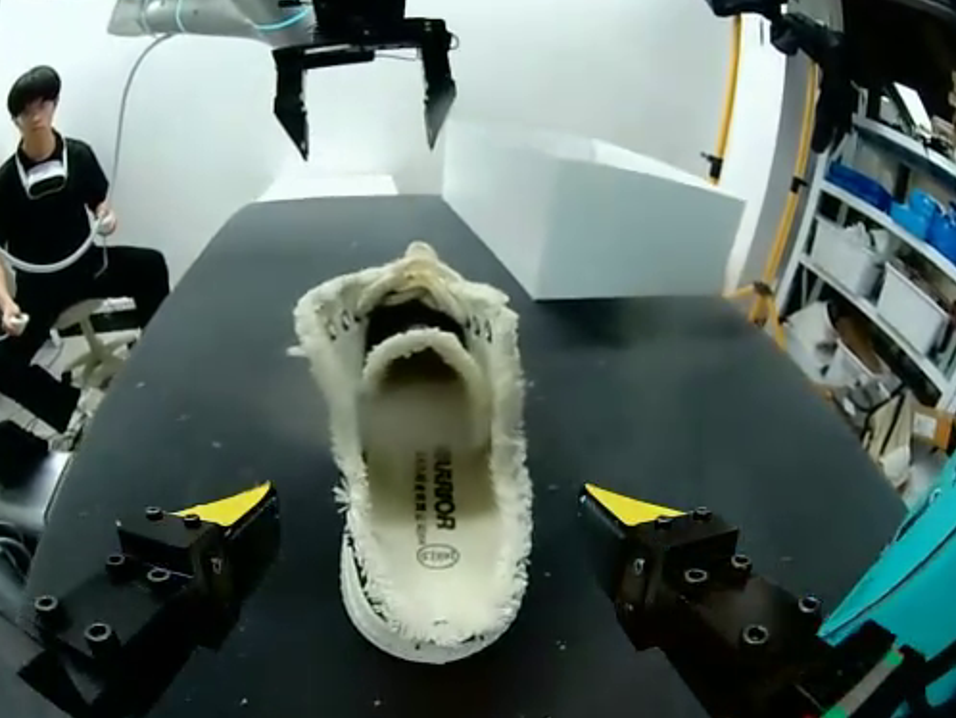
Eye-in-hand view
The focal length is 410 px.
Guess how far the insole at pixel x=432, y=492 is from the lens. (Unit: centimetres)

The camera is 17.2 cm from the insole at pixel x=432, y=492.

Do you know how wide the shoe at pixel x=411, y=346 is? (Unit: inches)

2.7 in, roughly.

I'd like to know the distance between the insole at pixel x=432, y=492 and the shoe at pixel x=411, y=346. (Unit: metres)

Roughly 0.066 m in a straight line.

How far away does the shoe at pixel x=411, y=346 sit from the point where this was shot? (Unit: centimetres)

16.0 cm.

